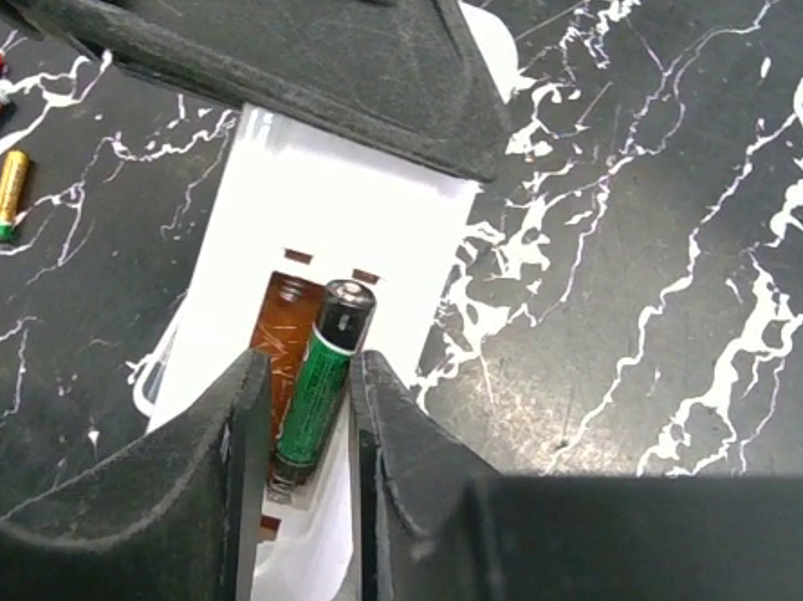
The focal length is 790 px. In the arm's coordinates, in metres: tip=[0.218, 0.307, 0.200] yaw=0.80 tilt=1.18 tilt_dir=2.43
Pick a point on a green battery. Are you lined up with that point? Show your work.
Green battery: pixel (347, 307)
Going straight down, the gripper lands at: (306, 369)
Gap right in the picture ≈ 0.008 m
Gap up in the picture ≈ 0.010 m
Picture right, in the arm's axes = (cos(yaw), sin(yaw)) = (cos(0.80), sin(0.80)) = (0.697, 0.717)
Picture up, in the arm's axes = (-sin(yaw), cos(yaw)) = (-0.717, 0.697)
Move = gap right × picture right + gap up × picture up = 0.008 × (0.697, 0.717) + 0.010 × (-0.717, 0.697) = (-0.002, 0.013) m
New position = tip + move = (0.218, 0.307) + (-0.002, 0.013) = (0.216, 0.320) m
Length of the move = √((-0.002)² + 0.013²) = 0.013 m
Lined up (within 0.02 m)? 0.013 < 0.02, so yes
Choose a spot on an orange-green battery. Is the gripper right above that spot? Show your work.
Orange-green battery: pixel (17, 163)
Going straight down, the gripper lands at: (306, 369)
Gap right in the picture ≈ -0.168 m
Gap up in the picture ≈ 0.133 m
Picture right, in the arm's axes = (cos(yaw), sin(yaw)) = (cos(0.80), sin(0.80)) = (0.697, 0.717)
Picture up, in the arm's axes = (-sin(yaw), cos(yaw)) = (-0.717, 0.697)
Move = gap right × picture right + gap up × picture up = -0.168 × (0.697, 0.717) + 0.133 × (-0.717, 0.697) = (-0.212, -0.028) m
New position = tip + move = (0.218, 0.307) + (-0.212, -0.028) = (0.006, 0.279) m
Length of the move = √((-0.212)² + (-0.028)²) = 0.214 m
Lined up (within 0.02 m)? 0.214 ≥ 0.02, so no
